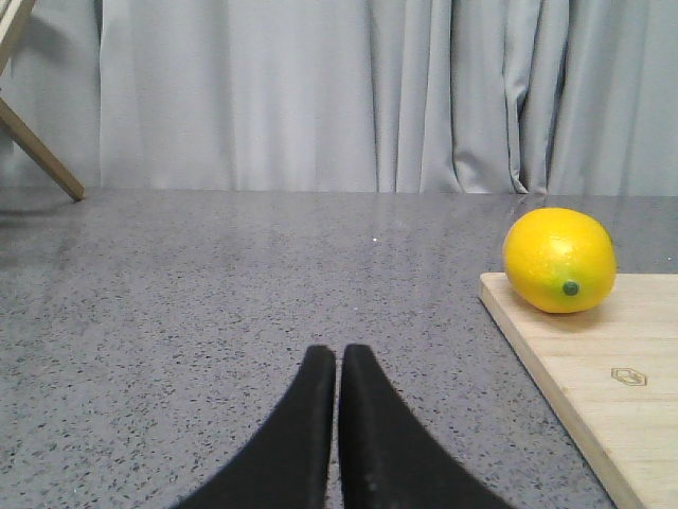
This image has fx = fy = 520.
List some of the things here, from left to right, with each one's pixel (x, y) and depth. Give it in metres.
1. white curtain: [50, 79]; 0.664 m
2. white curtain: [554, 97]; 0.676 m
3. yellow lemon: [558, 260]; 0.304 m
4. wooden cutting board: [608, 371]; 0.277 m

